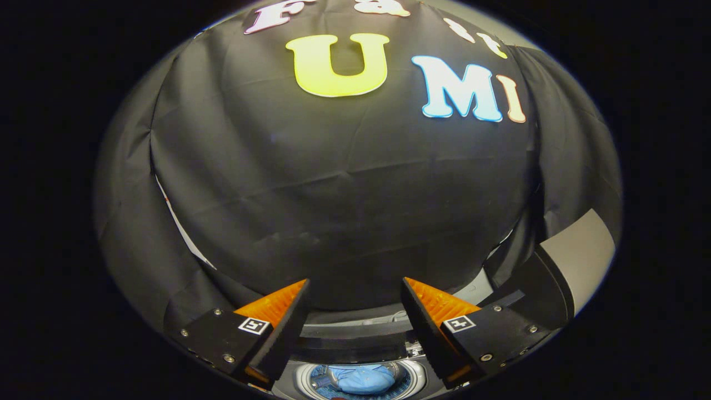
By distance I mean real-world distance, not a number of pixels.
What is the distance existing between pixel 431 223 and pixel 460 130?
43.1 cm

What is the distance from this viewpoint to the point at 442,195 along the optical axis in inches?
25.12

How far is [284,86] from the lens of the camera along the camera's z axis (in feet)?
1.190

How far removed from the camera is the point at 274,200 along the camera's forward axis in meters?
0.499

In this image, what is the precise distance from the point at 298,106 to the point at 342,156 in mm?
218

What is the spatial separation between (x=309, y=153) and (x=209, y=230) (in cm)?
40.9

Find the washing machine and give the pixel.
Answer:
(413,373)

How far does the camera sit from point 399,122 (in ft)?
1.619

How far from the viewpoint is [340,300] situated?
0.797 meters

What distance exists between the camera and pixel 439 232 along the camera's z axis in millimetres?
722

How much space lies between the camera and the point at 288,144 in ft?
1.470

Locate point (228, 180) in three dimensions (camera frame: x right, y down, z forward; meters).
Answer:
(-0.366, -0.087, 0.404)

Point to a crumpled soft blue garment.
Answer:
(364, 379)

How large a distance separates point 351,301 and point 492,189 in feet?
3.032

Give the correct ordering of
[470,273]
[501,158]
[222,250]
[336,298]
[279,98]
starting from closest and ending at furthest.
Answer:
[279,98]
[222,250]
[501,158]
[336,298]
[470,273]

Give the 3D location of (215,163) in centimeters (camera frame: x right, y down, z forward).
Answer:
(-39.1, -13.9, 36.5)

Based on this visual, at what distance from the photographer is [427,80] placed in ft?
1.384

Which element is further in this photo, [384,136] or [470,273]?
[470,273]

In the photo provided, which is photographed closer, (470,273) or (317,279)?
(317,279)
